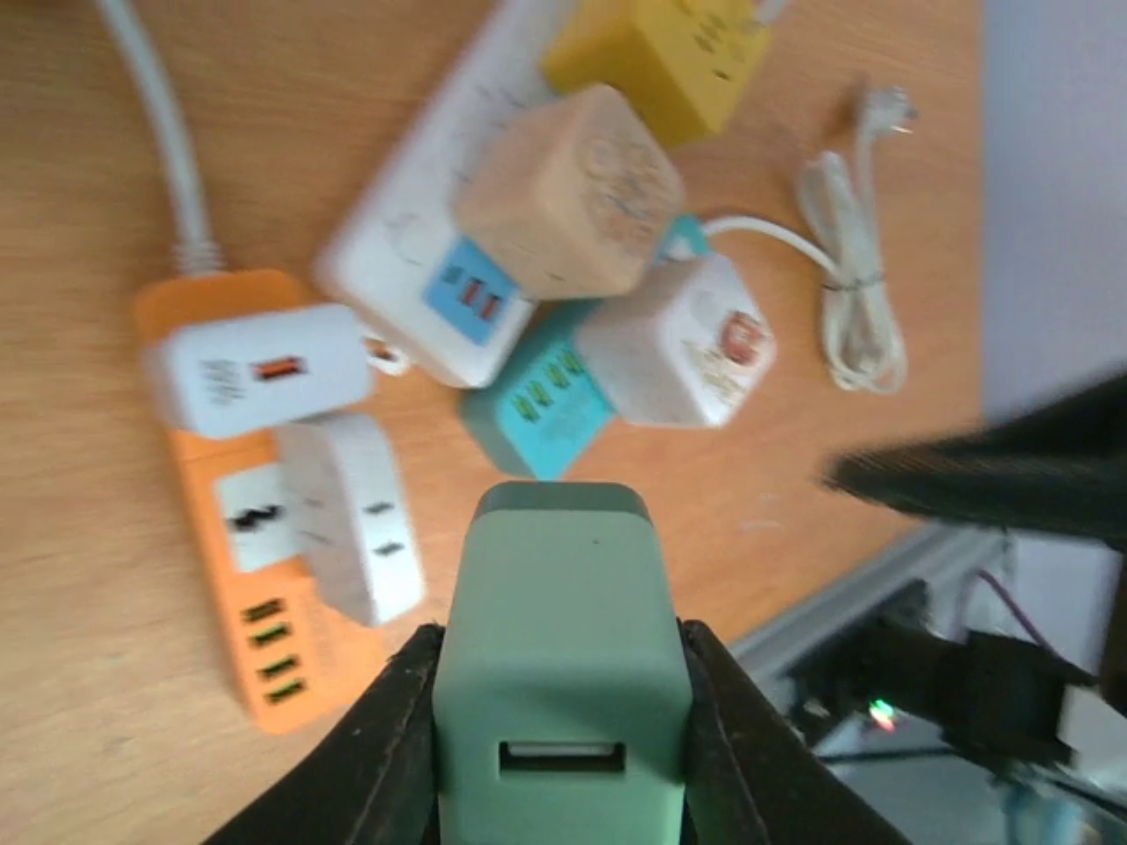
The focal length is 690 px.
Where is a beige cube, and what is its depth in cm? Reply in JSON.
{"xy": [573, 201], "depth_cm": 23.1}
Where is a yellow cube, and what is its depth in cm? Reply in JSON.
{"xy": [682, 57], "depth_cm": 25.8}
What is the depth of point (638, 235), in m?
0.251
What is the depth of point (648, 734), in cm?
6.6
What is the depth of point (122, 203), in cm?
22.6
